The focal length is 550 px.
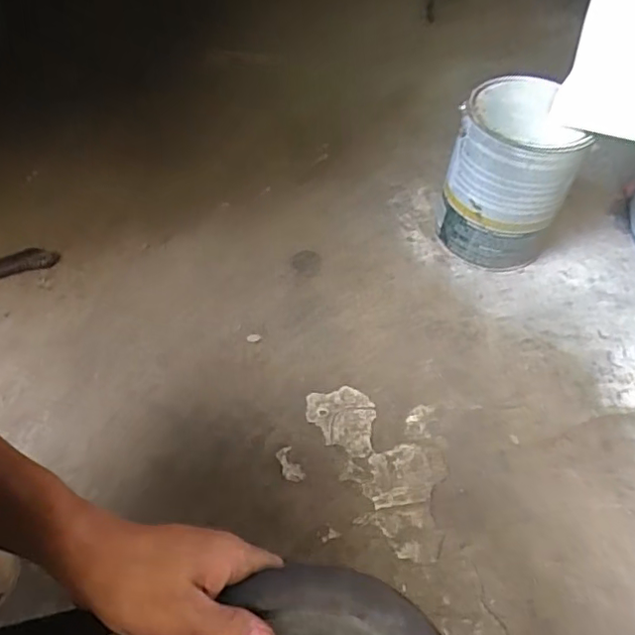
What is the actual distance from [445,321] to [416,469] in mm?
222

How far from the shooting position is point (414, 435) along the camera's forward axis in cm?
63.4

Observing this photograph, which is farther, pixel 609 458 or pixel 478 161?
pixel 478 161

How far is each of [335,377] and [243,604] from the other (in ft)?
1.32

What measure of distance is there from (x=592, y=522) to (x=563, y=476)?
2.09 inches

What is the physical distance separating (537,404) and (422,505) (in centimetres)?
19.8

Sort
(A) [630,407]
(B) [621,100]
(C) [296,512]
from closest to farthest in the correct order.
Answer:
(C) [296,512], (A) [630,407], (B) [621,100]

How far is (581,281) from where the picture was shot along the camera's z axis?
79.7 centimetres

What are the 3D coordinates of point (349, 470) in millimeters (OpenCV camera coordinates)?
(35, 168, 603)

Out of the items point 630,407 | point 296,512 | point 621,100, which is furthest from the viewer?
point 621,100

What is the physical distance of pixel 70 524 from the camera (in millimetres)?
281

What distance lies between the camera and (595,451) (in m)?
0.64

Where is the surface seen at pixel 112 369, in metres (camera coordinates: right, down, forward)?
(-0.251, 0.064, 0.677)

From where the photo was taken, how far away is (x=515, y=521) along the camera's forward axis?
0.58 metres

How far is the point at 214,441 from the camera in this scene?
0.62 meters

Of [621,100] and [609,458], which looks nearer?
[609,458]

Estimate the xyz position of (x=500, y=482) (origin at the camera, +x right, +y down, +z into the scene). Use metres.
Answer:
(0.202, 0.182, 0.609)

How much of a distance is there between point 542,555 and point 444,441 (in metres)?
0.15

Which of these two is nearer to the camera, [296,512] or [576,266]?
[296,512]

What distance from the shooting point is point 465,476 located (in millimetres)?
608

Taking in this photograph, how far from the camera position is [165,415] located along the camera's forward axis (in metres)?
0.64

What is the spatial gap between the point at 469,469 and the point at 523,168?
1.224ft

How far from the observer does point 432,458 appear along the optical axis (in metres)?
0.62
